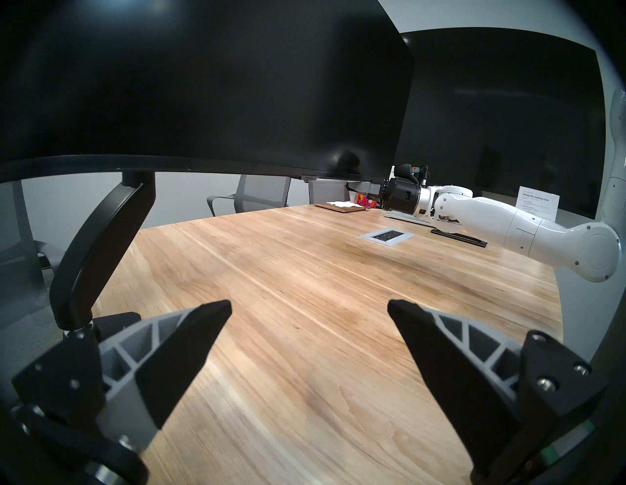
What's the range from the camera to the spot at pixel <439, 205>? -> ~520 millimetres
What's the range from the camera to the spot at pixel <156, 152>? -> ~201 millimetres
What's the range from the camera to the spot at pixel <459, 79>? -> ~1192 millimetres
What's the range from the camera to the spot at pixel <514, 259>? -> ~768 millimetres
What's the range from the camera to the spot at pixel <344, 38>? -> ~335 millimetres
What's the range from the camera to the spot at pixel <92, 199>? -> ~1765 millimetres
